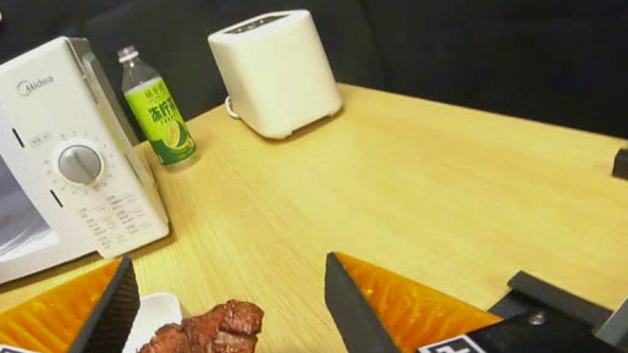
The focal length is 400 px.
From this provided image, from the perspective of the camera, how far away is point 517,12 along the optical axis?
2.031 feet

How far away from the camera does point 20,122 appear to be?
0.844 ft

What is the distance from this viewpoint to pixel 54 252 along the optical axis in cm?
35.5

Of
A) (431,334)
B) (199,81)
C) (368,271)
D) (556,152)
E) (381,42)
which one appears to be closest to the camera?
(431,334)

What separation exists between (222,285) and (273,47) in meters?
0.31

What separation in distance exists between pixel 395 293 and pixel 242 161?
41.0 centimetres

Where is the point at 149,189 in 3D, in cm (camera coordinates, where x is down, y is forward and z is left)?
(2.0, 37.0, 16.3)

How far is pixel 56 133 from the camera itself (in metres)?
0.28

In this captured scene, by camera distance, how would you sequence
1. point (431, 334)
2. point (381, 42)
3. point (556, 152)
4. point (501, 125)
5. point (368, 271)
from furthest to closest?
1. point (381, 42)
2. point (501, 125)
3. point (556, 152)
4. point (368, 271)
5. point (431, 334)

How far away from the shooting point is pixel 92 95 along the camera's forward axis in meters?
0.28

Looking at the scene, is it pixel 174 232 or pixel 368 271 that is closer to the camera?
pixel 368 271

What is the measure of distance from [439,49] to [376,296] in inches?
32.07

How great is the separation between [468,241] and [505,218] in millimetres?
37

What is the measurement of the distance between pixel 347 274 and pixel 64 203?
0.959 ft

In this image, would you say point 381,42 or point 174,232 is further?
point 381,42

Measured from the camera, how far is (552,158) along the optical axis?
0.32 m

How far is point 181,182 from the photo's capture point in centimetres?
51.1

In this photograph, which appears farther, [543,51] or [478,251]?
[543,51]

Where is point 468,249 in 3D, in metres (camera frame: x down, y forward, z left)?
(0.066, 0.272, -0.115)

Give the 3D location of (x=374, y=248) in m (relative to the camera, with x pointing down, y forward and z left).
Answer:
(0.066, 0.307, -0.050)

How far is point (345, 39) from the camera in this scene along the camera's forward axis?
2.909 feet

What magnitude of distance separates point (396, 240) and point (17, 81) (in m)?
0.34

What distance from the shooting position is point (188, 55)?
0.75 m
